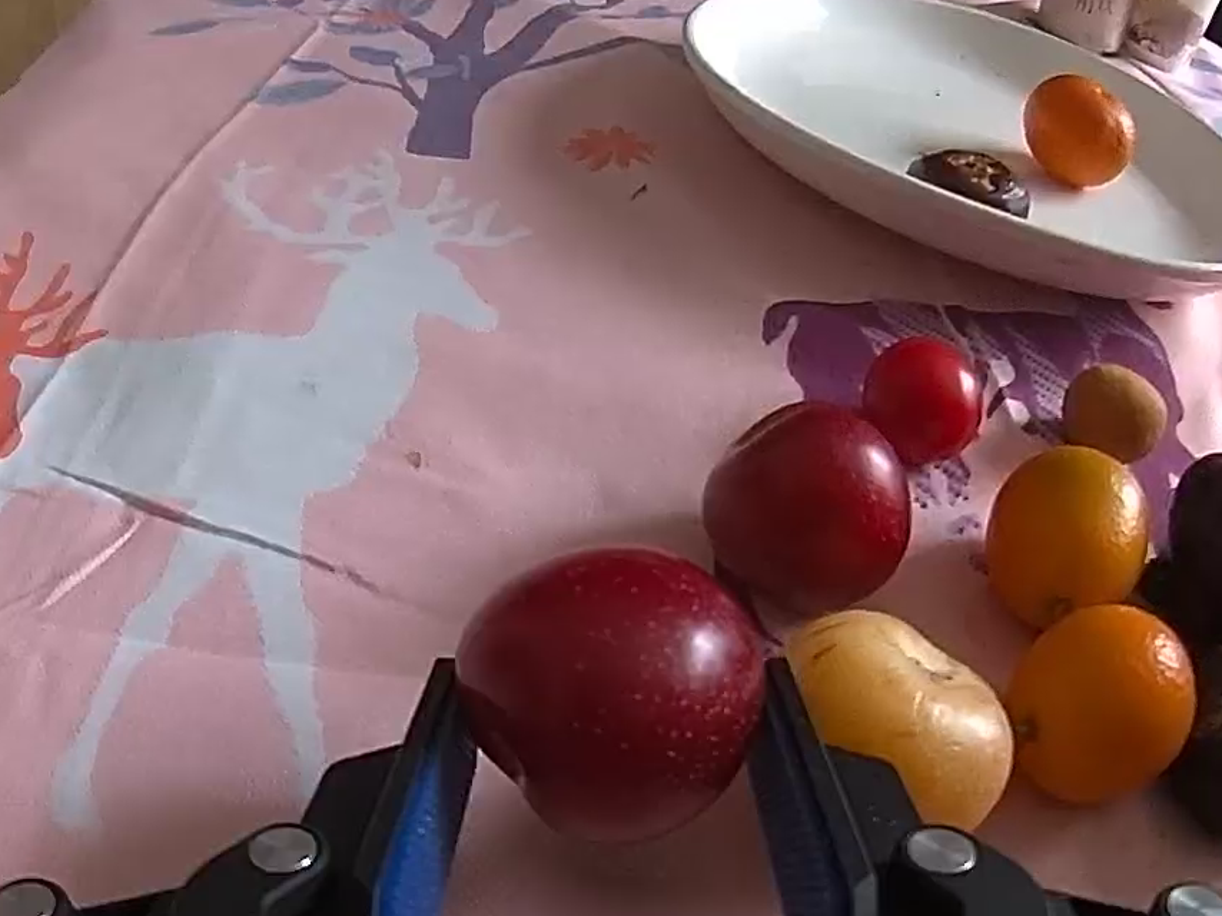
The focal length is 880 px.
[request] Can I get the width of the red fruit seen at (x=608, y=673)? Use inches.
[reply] 1.4
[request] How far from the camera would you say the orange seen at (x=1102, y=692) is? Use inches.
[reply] 5.0
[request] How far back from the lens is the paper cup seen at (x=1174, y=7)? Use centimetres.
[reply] 45.1
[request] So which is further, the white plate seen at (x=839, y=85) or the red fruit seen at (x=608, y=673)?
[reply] white plate
